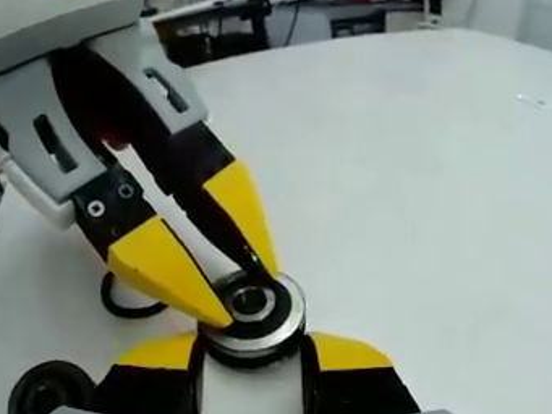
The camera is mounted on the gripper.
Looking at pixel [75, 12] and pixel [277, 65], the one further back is pixel [277, 65].
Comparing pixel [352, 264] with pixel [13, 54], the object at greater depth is pixel [352, 264].
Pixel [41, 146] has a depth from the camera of 9.5cm.
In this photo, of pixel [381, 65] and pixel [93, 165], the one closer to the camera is pixel [93, 165].
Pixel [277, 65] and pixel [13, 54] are 45.7cm apart.
